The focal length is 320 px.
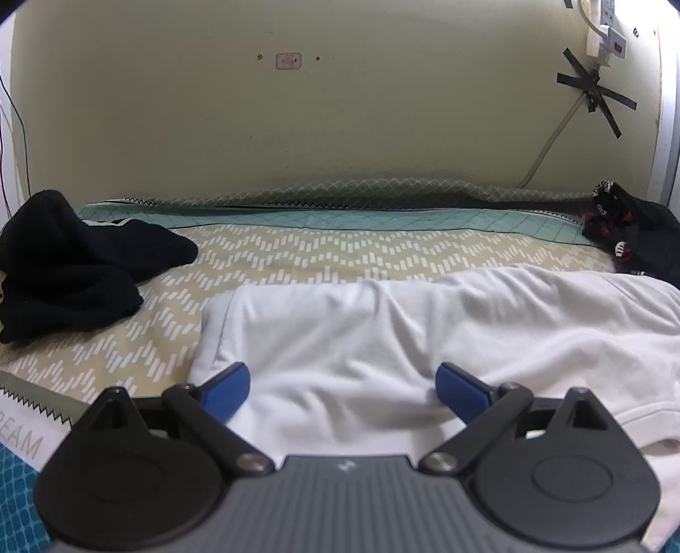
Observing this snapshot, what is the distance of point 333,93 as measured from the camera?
39.1 centimetres

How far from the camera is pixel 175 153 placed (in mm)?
420

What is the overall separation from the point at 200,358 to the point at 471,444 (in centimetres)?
12.4

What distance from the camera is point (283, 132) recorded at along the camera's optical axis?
1.367 ft

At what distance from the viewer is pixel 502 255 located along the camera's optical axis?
0.31m

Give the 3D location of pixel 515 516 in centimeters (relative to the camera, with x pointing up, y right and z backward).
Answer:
(-4.3, 3.2, -3.9)

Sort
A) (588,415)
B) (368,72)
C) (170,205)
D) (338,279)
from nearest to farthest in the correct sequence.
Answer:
(588,415) → (338,279) → (368,72) → (170,205)

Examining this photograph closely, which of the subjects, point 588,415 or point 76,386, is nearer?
point 588,415

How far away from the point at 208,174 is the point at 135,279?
23.7 centimetres

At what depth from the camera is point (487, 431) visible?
0.07 meters

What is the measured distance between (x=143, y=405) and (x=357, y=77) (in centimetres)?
44.4

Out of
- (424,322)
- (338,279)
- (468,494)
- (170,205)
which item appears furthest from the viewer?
(170,205)

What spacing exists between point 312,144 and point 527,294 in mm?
359

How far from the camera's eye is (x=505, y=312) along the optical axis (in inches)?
6.48

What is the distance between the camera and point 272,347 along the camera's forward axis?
0.15 meters

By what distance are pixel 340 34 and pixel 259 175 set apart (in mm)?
239

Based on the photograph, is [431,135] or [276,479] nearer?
[276,479]

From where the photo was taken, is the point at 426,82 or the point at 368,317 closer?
the point at 368,317

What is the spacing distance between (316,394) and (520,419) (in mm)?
91

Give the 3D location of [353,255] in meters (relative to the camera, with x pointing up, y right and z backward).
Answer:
(0.020, 0.013, -0.305)

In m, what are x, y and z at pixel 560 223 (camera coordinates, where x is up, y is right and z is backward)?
(0.087, 0.341, -0.404)

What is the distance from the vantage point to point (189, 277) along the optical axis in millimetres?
279

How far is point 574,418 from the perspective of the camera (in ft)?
0.23
